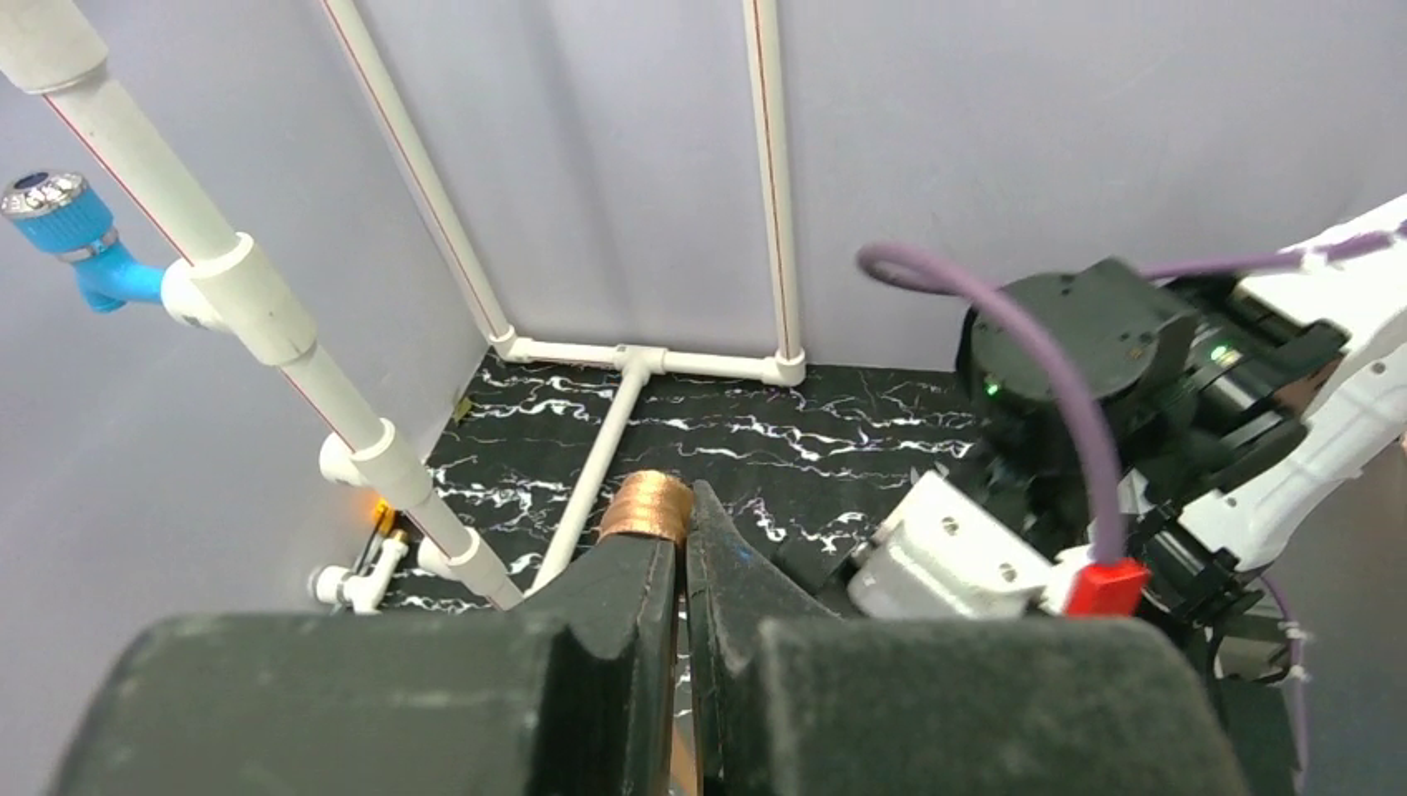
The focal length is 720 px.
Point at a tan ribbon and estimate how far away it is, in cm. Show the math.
Pixel: (647, 506)
Edges: (609, 504), (690, 511)
Apparent size = sqrt((690 - 609)^2 + (511 - 504)^2) = 81 px
Actual size ≈ 1.4 cm
Distance = focal length * actual size / apparent size = 720 * 1.4 / 81 = 12.4 cm
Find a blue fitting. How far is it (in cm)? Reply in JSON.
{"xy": [67, 216], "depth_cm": 34.8}
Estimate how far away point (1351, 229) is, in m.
0.330
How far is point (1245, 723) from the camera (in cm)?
56.6
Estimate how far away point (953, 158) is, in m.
0.635
